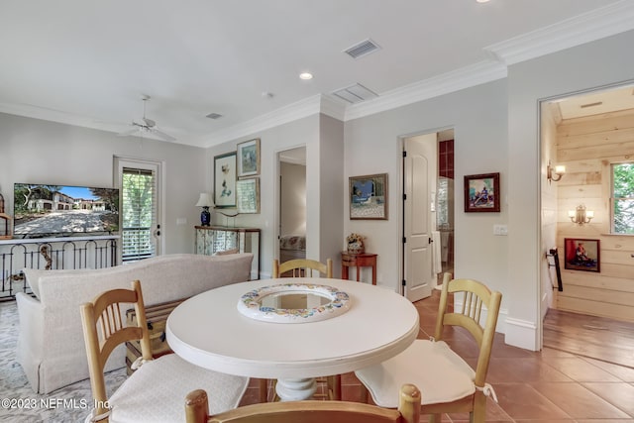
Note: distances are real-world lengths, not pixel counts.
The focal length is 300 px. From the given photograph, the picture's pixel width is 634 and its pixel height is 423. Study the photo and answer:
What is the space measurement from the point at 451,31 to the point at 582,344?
10.6 feet

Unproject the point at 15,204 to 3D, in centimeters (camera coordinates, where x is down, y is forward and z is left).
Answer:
(-10, 434, 438)

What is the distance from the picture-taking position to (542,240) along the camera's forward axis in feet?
9.67

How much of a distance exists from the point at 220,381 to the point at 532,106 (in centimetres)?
332

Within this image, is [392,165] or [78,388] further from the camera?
[392,165]

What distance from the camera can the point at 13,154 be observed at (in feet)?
14.5

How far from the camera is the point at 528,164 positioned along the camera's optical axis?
280 centimetres

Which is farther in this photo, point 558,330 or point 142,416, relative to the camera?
point 558,330

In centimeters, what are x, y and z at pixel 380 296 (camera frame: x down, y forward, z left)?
(47, 165, -35)

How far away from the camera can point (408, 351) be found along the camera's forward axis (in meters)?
1.53

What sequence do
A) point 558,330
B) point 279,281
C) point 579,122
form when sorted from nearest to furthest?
point 279,281 < point 558,330 < point 579,122

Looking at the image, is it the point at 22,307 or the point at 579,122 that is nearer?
the point at 22,307

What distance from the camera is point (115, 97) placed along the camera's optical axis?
13.6 feet

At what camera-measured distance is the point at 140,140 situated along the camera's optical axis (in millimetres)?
5668

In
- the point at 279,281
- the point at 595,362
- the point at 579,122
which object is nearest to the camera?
the point at 279,281

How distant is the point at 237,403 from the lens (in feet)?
3.80

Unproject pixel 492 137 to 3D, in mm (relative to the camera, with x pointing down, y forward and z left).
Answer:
(-810, 3260, -1917)

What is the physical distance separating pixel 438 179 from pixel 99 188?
5937mm

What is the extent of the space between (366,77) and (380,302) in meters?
2.91

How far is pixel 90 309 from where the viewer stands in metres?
1.17

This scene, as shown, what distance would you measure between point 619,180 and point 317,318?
17.0 feet

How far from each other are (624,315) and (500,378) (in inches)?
129

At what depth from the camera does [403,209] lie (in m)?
4.15
